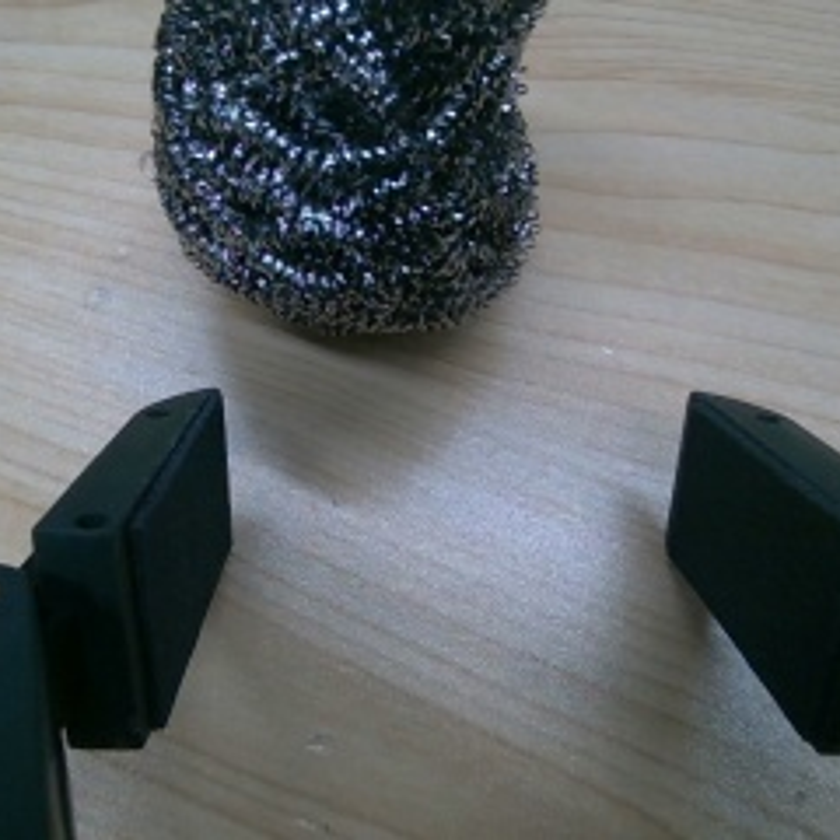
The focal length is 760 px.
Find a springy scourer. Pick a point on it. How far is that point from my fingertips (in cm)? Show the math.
Where the fingertips would meet: pixel (447, 464), depth ≈ 11.2 cm
Springy scourer: pixel (344, 159), depth ≈ 8.9 cm
Ahead = object depth − fingertip depth = 8.9 − 11.2 = -2.3 cm
Right of the fingertips ≈ -1.4 cm
Down from the fingertips ≈ -3.7 cm
Straight-line distance = √(ahead² + right² + down²) = √((-2.3)² + (-1.4)² + (-3.7)²) = 4.6 cm
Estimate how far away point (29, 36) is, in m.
0.16
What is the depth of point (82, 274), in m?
0.13
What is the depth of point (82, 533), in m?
0.06
